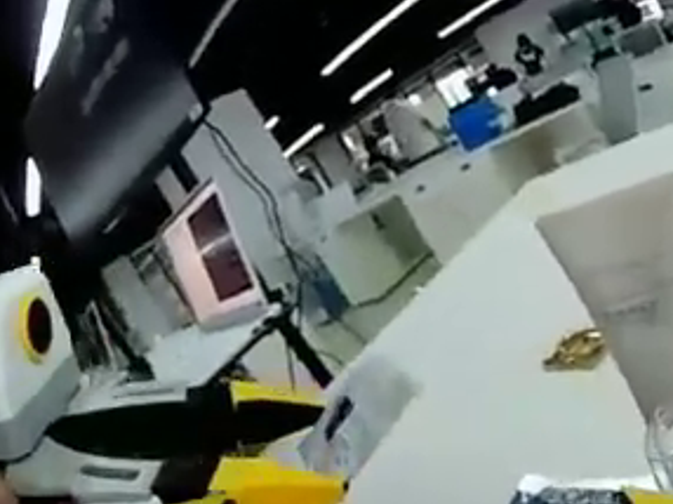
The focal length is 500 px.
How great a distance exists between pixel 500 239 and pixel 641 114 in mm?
1331

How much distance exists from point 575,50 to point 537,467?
530.2 centimetres

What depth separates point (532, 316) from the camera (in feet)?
1.773

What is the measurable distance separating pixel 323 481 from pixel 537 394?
0.297 meters

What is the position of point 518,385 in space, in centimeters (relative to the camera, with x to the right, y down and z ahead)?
(16.8, 12.5, 43.2)

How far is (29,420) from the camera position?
16.6cm

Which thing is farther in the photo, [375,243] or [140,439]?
[375,243]

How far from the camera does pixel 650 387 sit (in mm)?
166

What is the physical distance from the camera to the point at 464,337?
0.608 meters

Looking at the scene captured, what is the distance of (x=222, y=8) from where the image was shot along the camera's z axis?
3.505 metres

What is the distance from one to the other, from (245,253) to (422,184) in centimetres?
242.8

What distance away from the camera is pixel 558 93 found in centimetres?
238.2

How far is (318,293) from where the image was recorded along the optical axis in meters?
4.196

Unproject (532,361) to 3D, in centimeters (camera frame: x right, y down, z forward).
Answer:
(19.1, 10.7, 45.4)

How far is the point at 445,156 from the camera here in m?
3.358

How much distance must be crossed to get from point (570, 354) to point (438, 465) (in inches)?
6.33

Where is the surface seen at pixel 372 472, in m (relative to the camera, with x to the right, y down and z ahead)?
(0.030, 0.214, 0.453)

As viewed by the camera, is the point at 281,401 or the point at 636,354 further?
the point at 281,401

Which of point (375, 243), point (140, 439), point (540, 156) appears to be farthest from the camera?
point (375, 243)

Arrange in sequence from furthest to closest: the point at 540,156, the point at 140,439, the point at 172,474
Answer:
1. the point at 540,156
2. the point at 140,439
3. the point at 172,474

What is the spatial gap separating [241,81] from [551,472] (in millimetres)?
5371

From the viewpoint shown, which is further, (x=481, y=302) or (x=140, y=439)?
(x=481, y=302)

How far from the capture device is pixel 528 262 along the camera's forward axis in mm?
711
